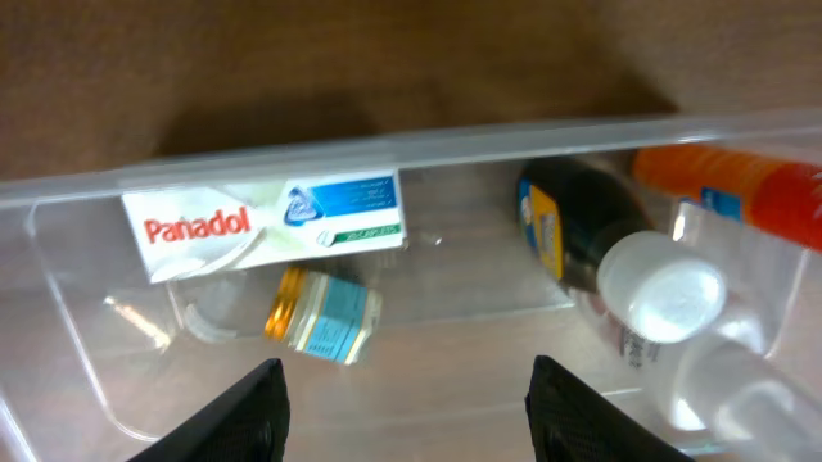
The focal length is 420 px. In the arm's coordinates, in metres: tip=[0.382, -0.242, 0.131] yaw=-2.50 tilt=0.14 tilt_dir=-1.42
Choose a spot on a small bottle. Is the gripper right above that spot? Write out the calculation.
Small bottle: pixel (284, 303)
Spot straight below the gripper: (396, 230)
Gap right in the image: about -0.055 m
Gap up in the image: about -0.037 m
Image right, in the arm's axes = (cos(yaw), sin(yaw)) = (cos(-2.50), sin(-2.50)) = (-0.801, -0.598)
Image up, in the arm's axes = (-sin(yaw), cos(yaw)) = (0.598, -0.801)
Move = gap right * image right + gap up * image up = -0.055 * (-0.801, -0.598) + (-0.037) * (0.598, -0.801) = (0.022, 0.063) m
Goal = tip + move = (0.382, -0.242) + (0.022, 0.063) = (0.404, -0.179) m
Length of the move = sqrt(0.022^2 + 0.063^2) = 0.067 m
Lined up (within 0.02 m)? 0.067 >= 0.02, so no
